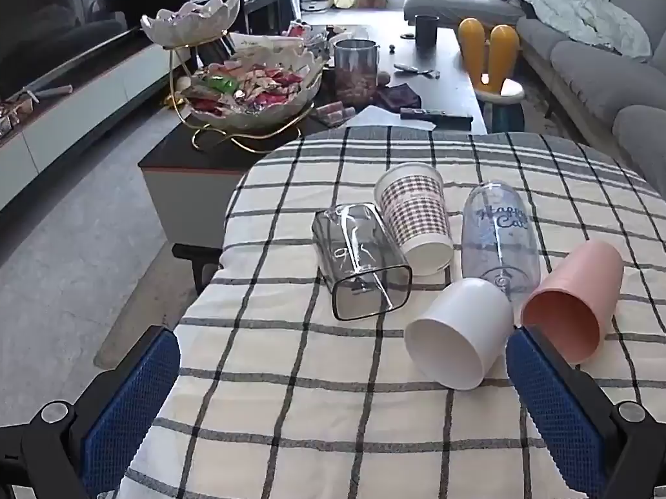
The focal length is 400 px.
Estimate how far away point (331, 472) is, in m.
0.23
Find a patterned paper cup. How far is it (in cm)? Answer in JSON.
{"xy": [410, 193], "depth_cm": 37.2}
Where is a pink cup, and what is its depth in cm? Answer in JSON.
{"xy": [571, 292], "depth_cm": 25.4}
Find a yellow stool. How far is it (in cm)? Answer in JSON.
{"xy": [488, 68], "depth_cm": 132.7}
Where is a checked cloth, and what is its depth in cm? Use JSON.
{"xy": [302, 472], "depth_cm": 23.0}
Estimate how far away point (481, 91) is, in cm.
138.6
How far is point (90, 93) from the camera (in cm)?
144.7
